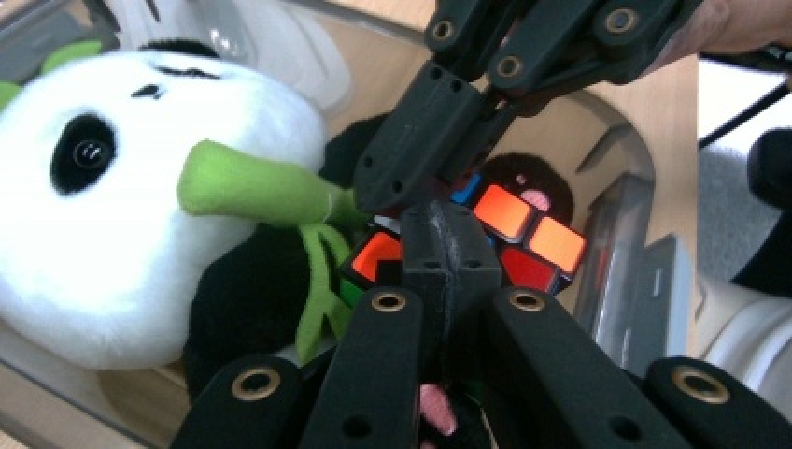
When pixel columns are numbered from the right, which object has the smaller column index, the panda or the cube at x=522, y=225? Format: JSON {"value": "the cube"}
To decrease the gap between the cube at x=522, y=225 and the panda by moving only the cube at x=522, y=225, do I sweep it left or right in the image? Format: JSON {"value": "left"}
